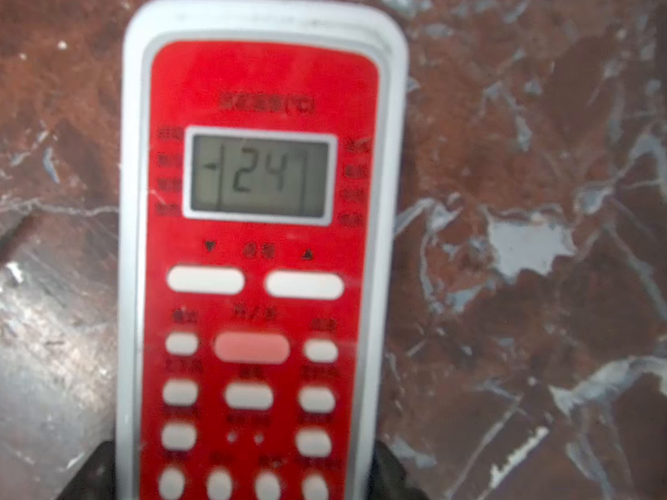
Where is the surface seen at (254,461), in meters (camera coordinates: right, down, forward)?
(-0.016, 0.039, 0.080)

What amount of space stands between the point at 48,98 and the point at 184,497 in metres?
0.084

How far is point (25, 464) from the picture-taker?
0.085 metres

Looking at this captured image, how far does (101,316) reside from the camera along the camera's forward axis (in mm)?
84

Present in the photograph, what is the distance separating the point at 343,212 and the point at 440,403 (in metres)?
0.057

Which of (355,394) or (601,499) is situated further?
(601,499)

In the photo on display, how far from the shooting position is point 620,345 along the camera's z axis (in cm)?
12.0

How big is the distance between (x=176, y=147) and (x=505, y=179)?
77mm

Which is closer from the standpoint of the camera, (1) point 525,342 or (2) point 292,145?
(2) point 292,145

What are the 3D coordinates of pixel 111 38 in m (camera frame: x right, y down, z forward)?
(-0.047, -0.043, 0.076)

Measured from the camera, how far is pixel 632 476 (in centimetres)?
12.8

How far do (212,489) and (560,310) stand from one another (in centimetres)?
9.1

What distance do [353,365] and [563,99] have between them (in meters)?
0.076

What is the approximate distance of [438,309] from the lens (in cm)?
10.6

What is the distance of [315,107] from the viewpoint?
7.4 cm

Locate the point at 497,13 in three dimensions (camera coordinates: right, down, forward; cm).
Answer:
(3.5, -5.0, 9.9)

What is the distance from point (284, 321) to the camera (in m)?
0.078

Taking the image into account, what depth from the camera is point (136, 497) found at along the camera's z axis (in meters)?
0.076

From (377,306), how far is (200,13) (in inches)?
2.42

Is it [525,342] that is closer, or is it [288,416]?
[288,416]

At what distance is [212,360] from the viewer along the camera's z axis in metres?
0.075
